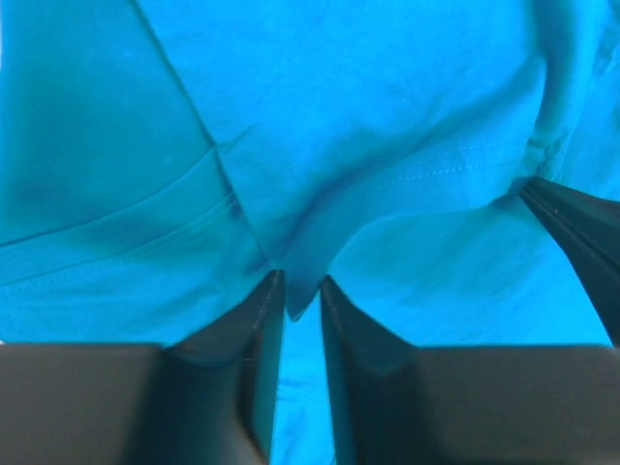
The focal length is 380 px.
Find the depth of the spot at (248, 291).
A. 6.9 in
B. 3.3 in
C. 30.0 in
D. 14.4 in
A.
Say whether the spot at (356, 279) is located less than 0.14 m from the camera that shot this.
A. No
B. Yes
A.
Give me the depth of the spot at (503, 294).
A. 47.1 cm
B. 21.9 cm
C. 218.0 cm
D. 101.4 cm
B.
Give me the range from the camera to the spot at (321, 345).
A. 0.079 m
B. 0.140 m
A.
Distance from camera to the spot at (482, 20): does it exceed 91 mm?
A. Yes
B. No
A.
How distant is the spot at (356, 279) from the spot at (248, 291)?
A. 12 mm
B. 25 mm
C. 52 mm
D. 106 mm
C.
